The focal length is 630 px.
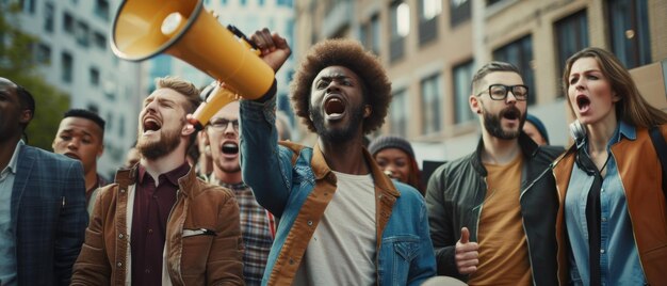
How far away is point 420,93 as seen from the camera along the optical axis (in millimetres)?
21438

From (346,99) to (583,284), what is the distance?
1.77 meters

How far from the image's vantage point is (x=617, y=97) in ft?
13.3

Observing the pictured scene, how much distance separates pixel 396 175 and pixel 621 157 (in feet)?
8.63

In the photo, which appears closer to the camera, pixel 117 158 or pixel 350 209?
pixel 350 209

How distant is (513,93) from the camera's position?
451 cm

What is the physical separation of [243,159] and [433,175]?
197cm

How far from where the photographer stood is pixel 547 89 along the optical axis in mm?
14594

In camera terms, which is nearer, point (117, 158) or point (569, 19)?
point (569, 19)

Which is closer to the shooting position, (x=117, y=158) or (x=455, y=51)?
(x=455, y=51)

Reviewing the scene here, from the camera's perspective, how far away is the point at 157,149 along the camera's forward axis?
3.78 meters

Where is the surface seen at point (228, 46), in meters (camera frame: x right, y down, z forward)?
(-0.39, -0.36, 2.37)

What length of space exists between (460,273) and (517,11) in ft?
44.2

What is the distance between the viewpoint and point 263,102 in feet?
9.32

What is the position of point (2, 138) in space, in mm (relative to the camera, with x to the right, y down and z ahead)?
(-2084, -30, 3990)

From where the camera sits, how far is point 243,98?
2.78 metres

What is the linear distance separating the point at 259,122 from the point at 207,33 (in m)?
0.69

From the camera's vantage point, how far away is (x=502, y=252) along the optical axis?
4051 millimetres

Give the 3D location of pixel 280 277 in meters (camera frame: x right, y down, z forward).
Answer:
(-0.26, 0.66, 3.12)

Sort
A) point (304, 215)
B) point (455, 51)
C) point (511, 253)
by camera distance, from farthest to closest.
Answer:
point (455, 51), point (511, 253), point (304, 215)

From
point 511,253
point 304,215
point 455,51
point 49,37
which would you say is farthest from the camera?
point 49,37

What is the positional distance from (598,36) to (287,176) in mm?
10830

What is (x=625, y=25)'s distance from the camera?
11.5 m
